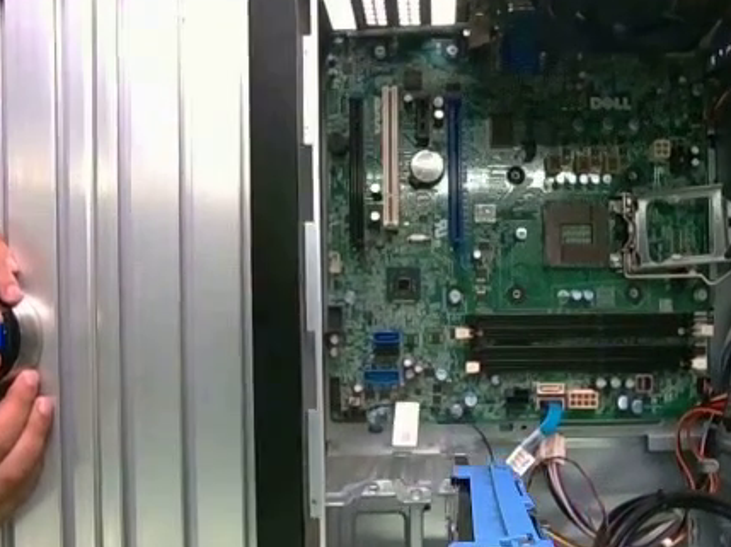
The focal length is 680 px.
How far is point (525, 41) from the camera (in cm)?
40.3
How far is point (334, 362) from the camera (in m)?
0.42
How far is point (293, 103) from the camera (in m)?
0.27
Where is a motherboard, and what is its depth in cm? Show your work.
Location: (529, 224)
Edges: (525, 75), (525, 420)
Apparent span = 420 - 75 = 345 px
Real span ≈ 21.9 cm
Depth = focal length * real span / apparent span = 680 * 21.9 / 345 = 43.2 cm
